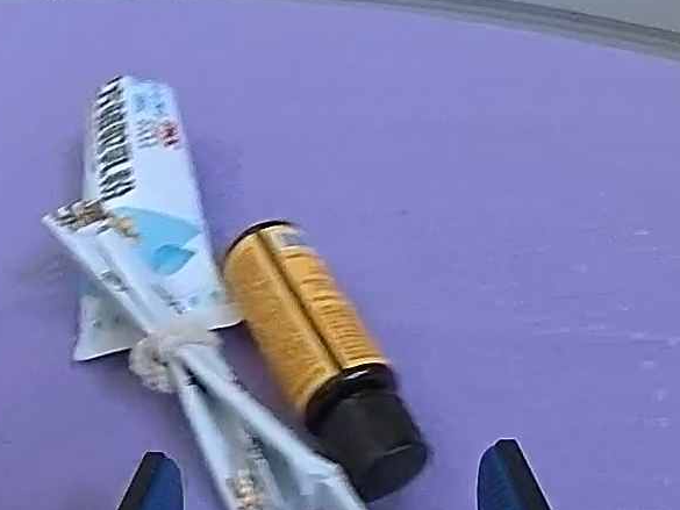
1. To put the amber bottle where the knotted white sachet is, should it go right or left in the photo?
left
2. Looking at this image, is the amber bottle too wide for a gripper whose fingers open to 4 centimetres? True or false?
False
